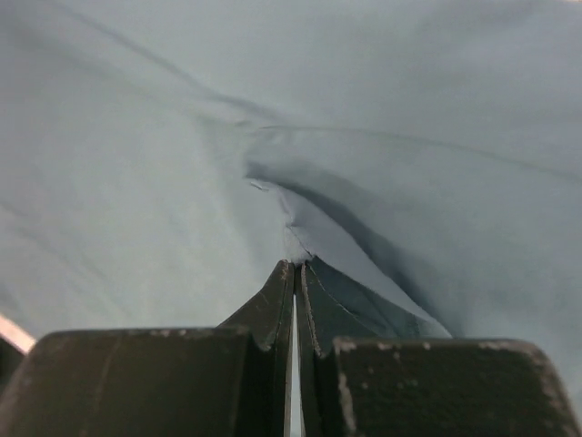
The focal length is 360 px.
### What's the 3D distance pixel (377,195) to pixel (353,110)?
4.6cm

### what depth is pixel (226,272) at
24.8cm

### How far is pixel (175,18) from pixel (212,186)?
9.9cm

